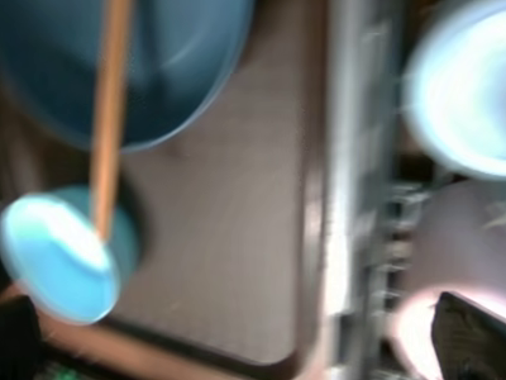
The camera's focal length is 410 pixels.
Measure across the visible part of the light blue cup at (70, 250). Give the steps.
Physical span ≈ 11.7 cm
Endpoints: (5, 209), (122, 284)
Span in pixels = √((122 − 5)² + (284 − 209)²) = 139 px
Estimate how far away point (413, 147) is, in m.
0.227
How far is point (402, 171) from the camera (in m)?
0.233
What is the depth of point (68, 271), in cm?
39.0
